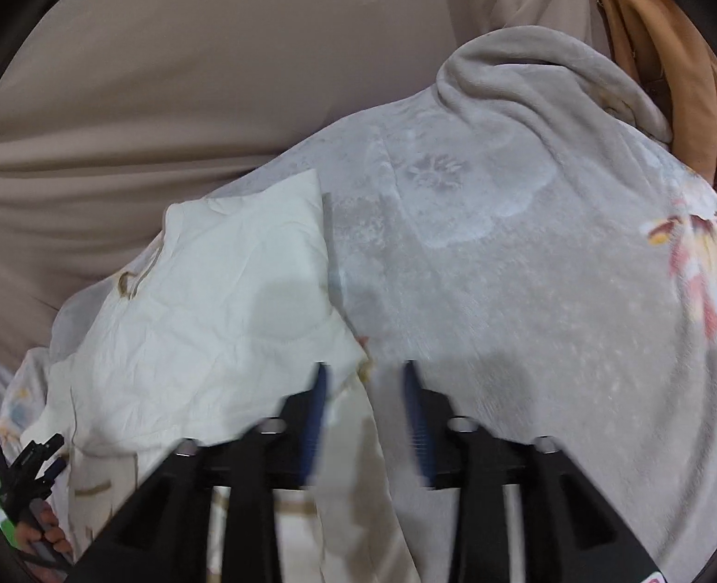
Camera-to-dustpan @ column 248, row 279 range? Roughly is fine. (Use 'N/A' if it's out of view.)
N/A

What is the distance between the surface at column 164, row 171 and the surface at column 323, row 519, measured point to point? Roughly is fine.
about 458 mm

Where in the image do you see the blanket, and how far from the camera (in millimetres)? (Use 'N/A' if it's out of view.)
column 525, row 290, 171 mm

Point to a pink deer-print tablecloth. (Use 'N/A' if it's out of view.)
N/A

